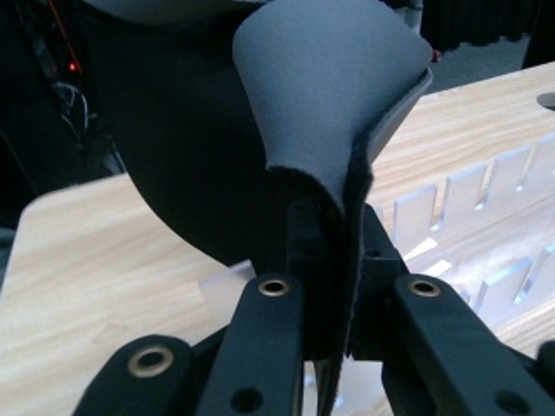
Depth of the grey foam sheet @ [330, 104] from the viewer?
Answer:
About 7.9 cm from the camera.
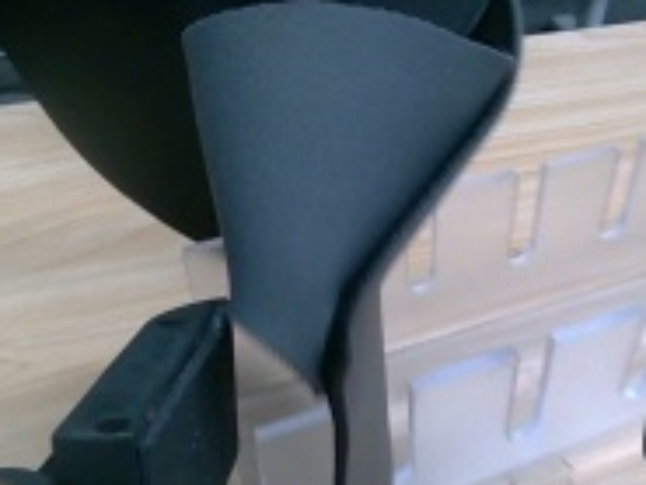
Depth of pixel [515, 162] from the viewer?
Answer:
About 35.6 cm from the camera.
